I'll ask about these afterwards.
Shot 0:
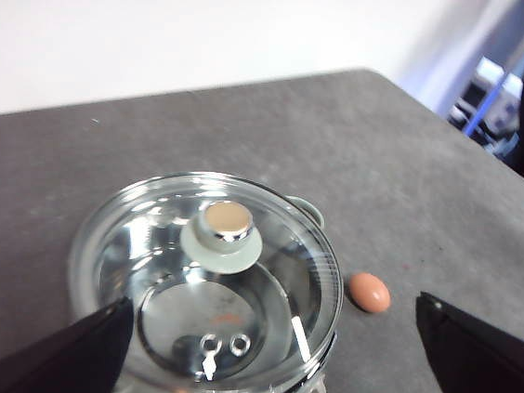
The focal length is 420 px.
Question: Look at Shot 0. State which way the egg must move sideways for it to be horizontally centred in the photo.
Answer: Left.

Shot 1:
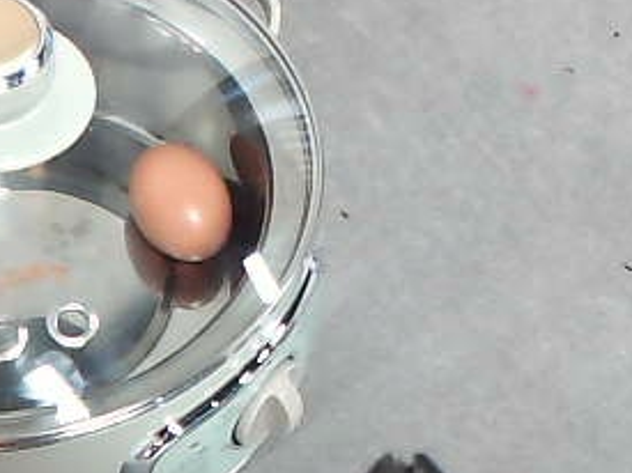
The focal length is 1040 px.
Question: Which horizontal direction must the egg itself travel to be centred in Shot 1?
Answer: Right.

